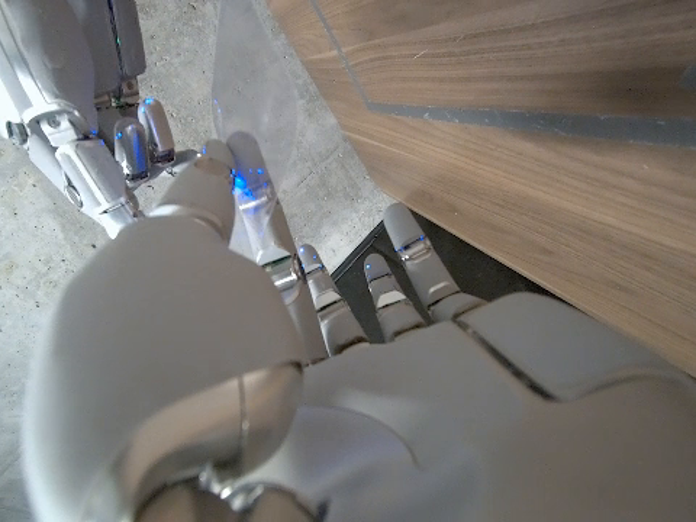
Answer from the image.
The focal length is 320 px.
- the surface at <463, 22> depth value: 27.5 cm
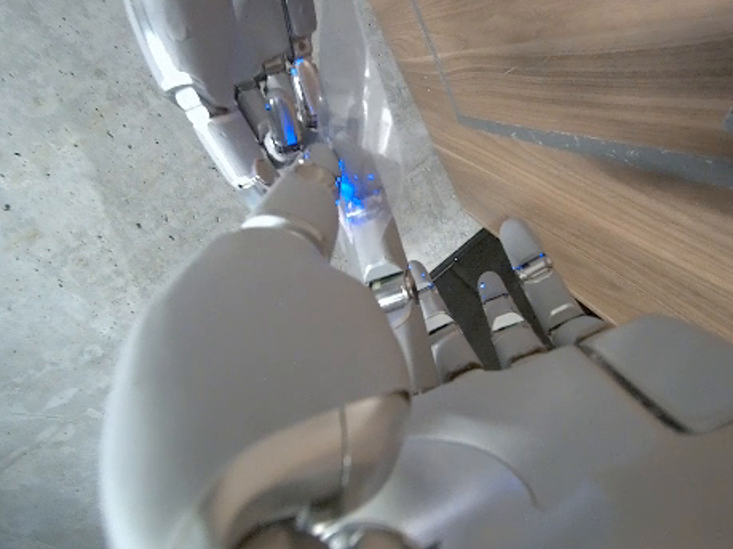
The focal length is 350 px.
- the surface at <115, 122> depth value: 69.5 cm
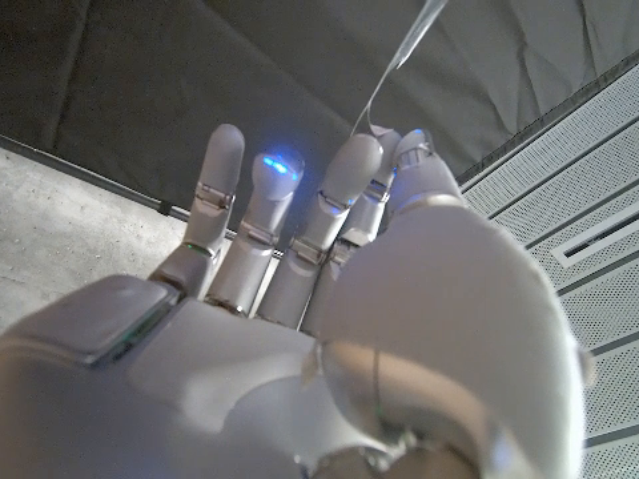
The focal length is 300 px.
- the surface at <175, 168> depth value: 58.5 cm
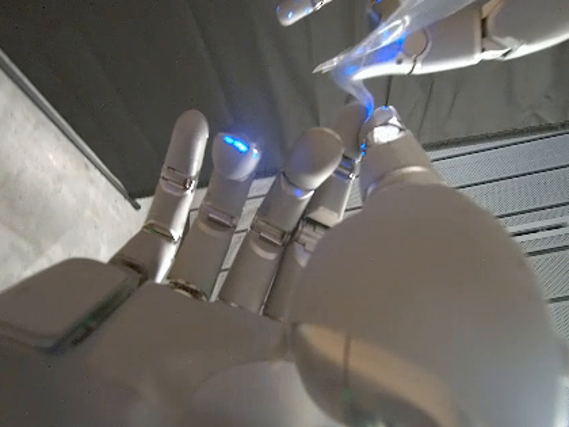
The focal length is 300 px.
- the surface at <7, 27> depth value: 51.5 cm
